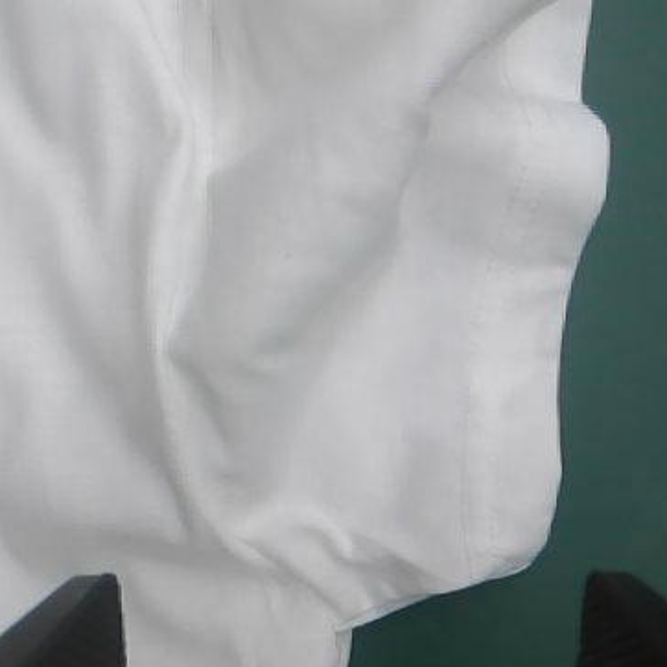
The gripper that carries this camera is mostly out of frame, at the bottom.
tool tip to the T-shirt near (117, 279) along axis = 4.9 inches
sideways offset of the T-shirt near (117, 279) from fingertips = 2.3 inches to the left
